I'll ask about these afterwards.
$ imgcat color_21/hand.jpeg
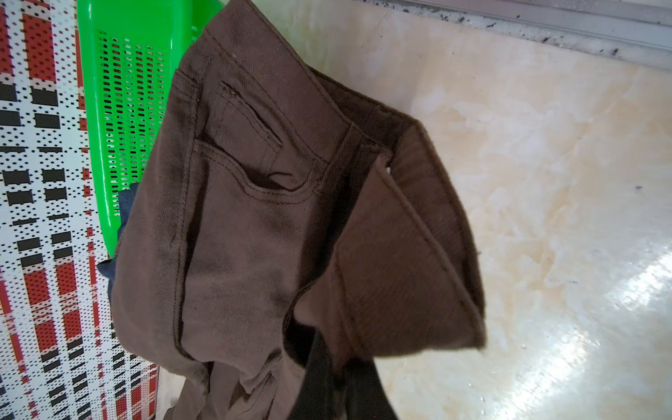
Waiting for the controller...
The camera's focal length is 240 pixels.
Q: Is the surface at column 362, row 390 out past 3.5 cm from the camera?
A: Yep
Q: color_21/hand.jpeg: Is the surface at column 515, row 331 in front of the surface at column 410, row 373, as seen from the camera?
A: Yep
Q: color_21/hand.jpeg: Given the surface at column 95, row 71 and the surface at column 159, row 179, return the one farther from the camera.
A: The surface at column 95, row 71
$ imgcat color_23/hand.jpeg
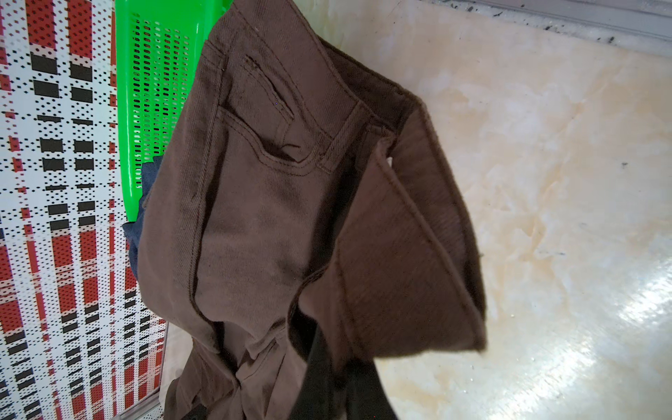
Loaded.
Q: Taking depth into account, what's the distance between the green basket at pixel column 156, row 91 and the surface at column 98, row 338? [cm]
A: 58.4 cm
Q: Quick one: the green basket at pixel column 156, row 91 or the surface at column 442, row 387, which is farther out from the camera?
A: The green basket at pixel column 156, row 91
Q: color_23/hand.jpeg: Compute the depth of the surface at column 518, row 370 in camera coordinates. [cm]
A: 17.9 cm
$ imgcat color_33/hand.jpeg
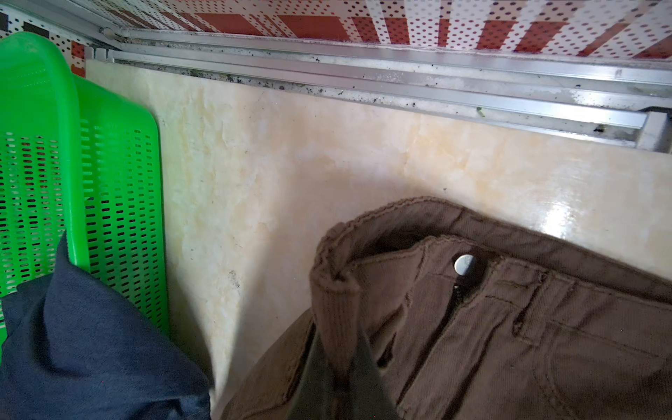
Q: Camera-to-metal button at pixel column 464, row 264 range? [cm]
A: 17.5 cm
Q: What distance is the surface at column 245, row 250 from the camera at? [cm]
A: 26.3 cm
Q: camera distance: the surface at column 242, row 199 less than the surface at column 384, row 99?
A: Nope
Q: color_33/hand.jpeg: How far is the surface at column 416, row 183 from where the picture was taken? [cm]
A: 19.6 cm
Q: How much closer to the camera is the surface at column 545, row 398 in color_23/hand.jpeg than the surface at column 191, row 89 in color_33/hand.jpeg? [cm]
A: 9.8 cm
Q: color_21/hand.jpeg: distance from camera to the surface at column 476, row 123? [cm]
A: 16.6 cm
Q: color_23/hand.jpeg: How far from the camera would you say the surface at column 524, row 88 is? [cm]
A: 16.2 cm
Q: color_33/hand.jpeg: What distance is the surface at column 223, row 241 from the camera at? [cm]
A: 27.4 cm
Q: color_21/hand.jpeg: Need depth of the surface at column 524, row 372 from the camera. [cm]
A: 16.9 cm
